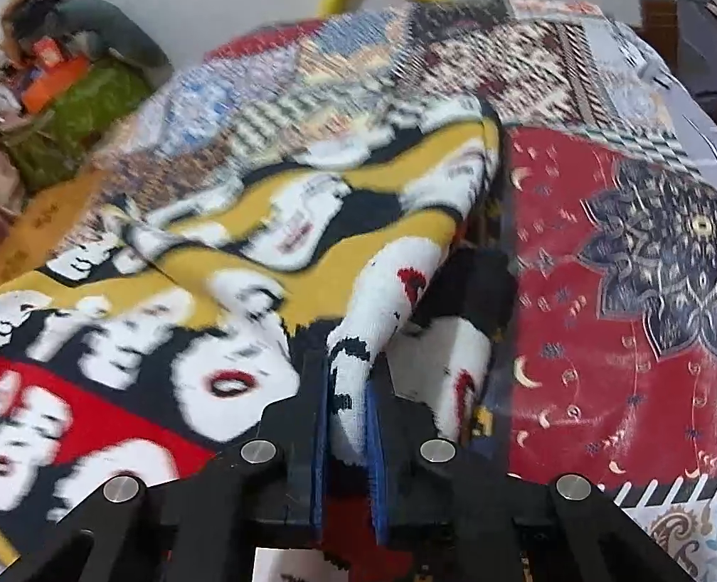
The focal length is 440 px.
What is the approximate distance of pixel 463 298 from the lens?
0.566 feet

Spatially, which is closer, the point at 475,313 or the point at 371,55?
the point at 475,313

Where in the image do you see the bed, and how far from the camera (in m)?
[671,287], 0.141 m

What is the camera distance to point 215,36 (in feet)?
4.368

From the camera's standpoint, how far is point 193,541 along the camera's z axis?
5.6 cm

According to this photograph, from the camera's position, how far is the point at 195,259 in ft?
0.725

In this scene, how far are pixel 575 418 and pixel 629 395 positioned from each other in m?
0.022

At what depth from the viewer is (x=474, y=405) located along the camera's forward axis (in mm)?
156

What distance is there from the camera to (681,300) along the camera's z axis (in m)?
0.137

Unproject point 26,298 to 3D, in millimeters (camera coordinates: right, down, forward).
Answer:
(-257, 10, 272)

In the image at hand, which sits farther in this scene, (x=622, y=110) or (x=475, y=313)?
(x=622, y=110)

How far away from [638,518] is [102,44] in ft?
5.885

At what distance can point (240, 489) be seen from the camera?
0.069m

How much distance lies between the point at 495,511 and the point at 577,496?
0.054 feet

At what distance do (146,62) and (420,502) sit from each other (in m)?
1.794

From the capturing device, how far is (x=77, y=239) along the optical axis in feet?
1.766

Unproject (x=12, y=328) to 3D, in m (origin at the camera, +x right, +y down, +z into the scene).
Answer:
(-0.253, 0.033, 0.250)

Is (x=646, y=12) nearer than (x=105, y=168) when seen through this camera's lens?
Yes
